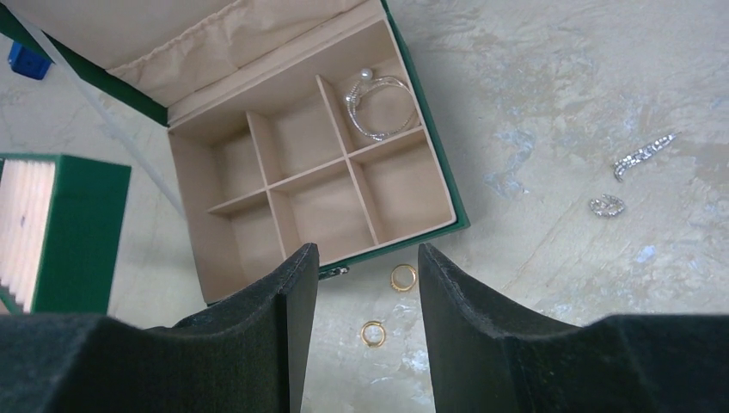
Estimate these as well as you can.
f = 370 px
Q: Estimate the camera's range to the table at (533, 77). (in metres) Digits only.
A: 0.301
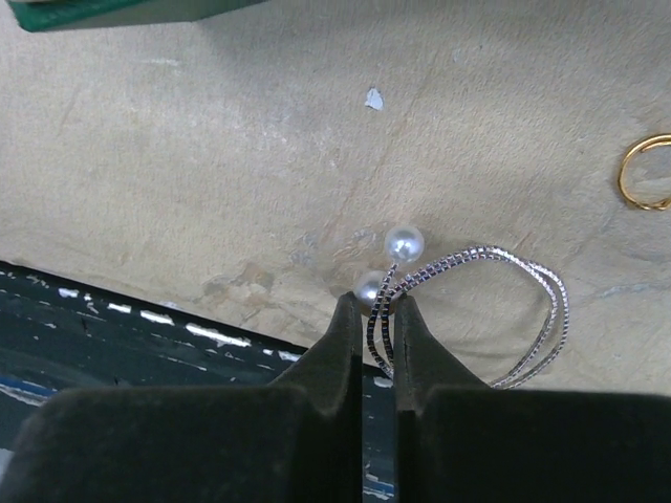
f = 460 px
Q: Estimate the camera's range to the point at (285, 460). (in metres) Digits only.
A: 0.032
